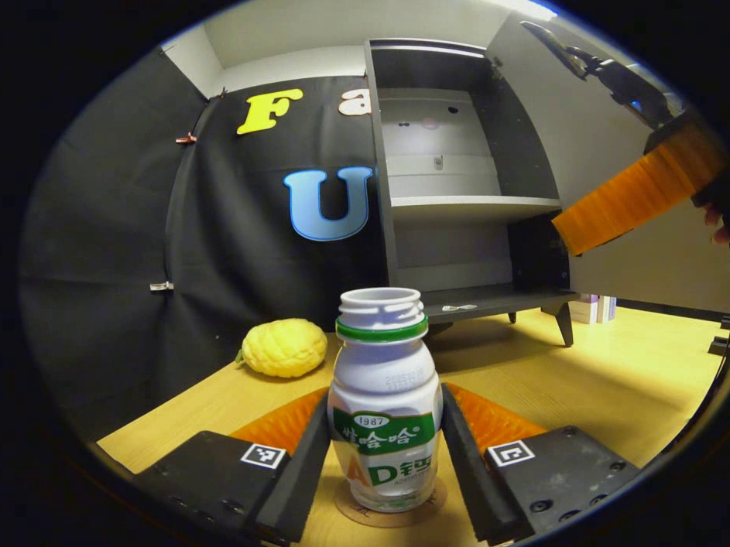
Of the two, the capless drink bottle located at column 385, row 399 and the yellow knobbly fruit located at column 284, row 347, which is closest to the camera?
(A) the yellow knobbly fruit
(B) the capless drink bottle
B
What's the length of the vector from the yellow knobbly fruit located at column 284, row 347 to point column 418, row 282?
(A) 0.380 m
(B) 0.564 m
A
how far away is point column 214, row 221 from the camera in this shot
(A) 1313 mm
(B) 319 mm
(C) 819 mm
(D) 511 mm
C
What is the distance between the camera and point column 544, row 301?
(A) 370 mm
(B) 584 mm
A
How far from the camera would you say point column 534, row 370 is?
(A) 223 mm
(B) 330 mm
B
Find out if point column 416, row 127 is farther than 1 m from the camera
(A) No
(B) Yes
A
